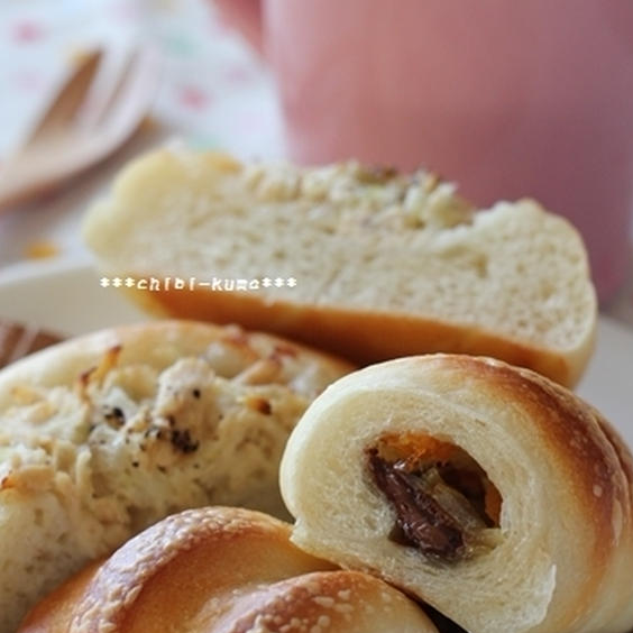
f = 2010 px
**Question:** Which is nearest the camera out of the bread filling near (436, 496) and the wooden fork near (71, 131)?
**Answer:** bread filling

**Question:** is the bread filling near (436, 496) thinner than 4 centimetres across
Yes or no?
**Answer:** Yes

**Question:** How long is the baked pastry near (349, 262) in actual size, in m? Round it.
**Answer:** 0.10

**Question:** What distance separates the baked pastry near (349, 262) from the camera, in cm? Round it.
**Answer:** 38

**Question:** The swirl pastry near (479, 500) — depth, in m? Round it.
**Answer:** 0.29

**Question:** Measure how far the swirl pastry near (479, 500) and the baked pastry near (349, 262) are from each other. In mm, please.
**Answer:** 94

